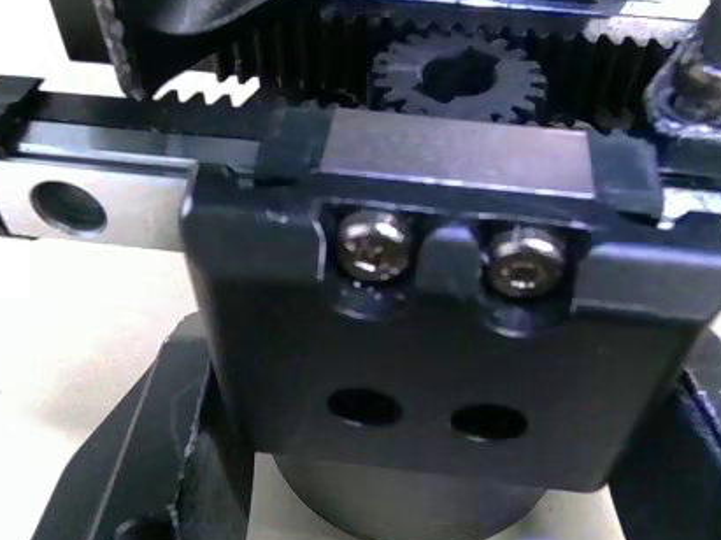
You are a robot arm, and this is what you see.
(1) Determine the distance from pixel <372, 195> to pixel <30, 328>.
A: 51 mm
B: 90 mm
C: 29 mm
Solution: B
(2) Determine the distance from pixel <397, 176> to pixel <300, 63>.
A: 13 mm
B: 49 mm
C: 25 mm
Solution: C
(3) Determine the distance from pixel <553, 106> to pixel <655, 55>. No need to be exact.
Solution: 10 mm
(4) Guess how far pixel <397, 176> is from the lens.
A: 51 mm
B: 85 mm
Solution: A
